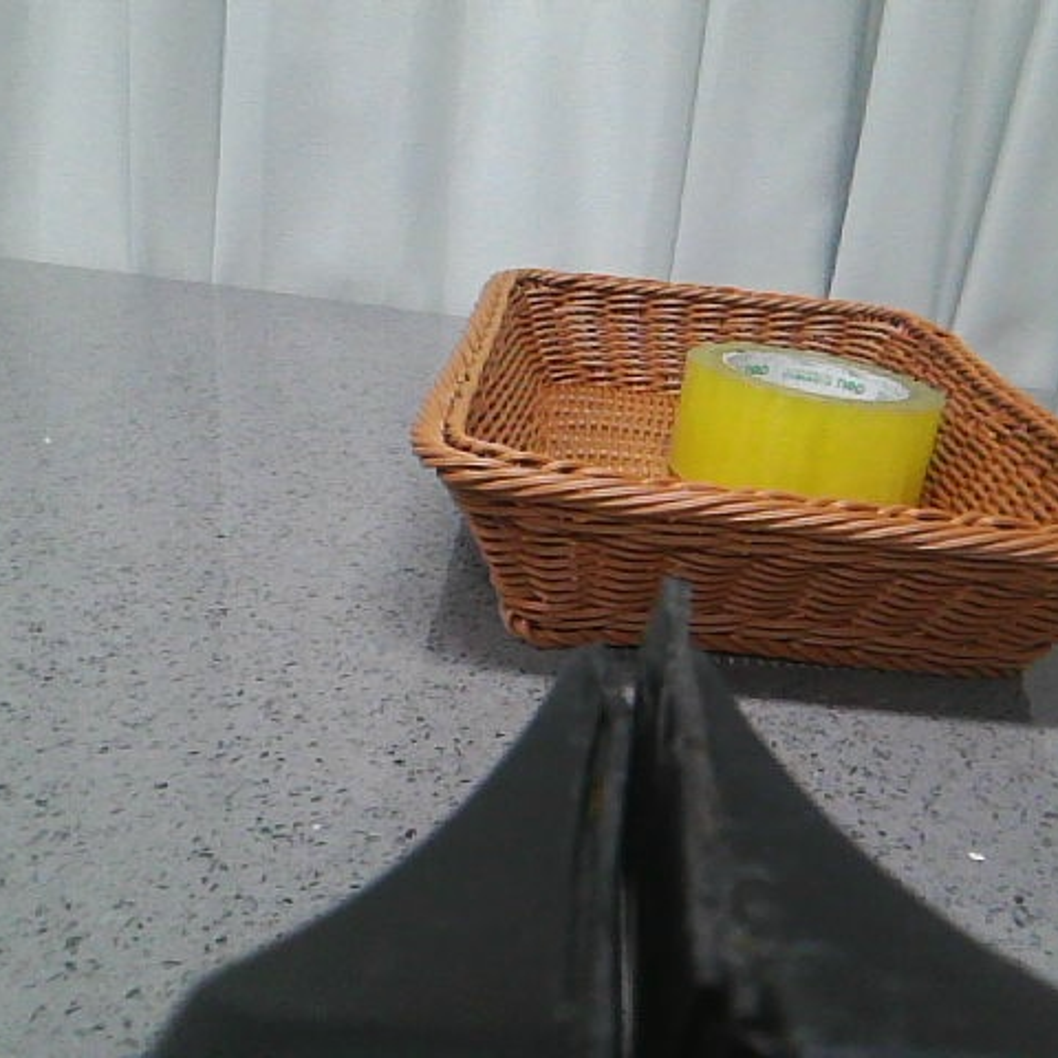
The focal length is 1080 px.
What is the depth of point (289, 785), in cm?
26.0
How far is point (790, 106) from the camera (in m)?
0.732
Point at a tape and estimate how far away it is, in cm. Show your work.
Location: (790, 419)
Opposite edges: (679, 406), (934, 443)
Apparent span = √((934 − 679)² + (443 − 406)²) = 258 px
Actual span ≈ 10.5 cm
Distance from the camera = focal length × actual span ÷ apparent span = 1080 × 10.5 ÷ 258 = 44.0 cm
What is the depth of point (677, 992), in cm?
7.1
